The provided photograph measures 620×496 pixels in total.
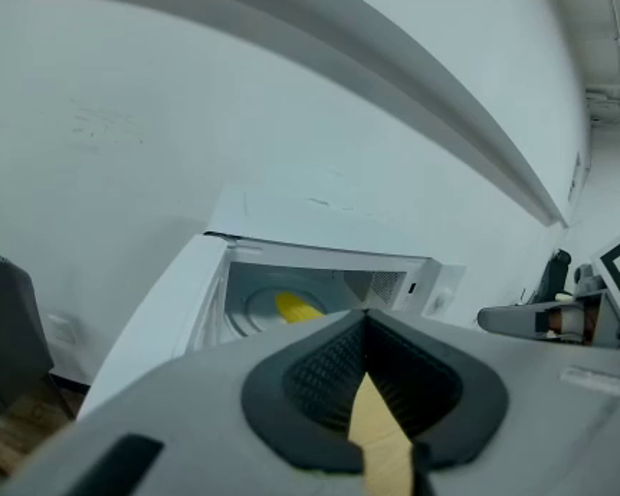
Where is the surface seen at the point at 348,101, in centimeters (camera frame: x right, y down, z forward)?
(9.7, -41.9, 52.5)

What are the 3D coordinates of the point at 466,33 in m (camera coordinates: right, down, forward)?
(0.455, -0.657, 0.351)

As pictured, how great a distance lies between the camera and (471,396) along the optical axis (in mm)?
46

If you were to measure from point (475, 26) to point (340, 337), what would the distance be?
3.065 feet

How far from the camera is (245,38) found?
0.392 meters

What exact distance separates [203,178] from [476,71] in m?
0.885

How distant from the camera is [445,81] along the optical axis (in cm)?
45.1

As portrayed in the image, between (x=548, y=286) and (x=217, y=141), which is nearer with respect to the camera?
(x=217, y=141)

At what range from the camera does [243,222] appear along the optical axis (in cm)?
27.3

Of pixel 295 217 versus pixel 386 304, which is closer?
pixel 295 217

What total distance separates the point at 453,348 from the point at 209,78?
0.638 metres

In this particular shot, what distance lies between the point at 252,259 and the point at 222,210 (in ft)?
0.290

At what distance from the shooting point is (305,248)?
0.266 meters

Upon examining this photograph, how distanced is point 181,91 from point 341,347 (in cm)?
61.2

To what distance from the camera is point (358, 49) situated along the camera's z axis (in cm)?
45.9

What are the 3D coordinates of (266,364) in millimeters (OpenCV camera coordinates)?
(-16, 40, 74)

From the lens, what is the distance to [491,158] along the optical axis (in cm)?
78.1

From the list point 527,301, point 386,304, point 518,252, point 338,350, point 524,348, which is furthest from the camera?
point 527,301

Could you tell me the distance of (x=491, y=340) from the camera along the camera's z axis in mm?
65

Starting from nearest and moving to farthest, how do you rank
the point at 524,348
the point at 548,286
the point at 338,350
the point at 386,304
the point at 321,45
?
1. the point at 524,348
2. the point at 338,350
3. the point at 386,304
4. the point at 321,45
5. the point at 548,286

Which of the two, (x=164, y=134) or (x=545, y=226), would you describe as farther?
(x=545, y=226)

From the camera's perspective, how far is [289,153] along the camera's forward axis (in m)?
0.552

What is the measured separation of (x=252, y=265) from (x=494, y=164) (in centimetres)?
119.6
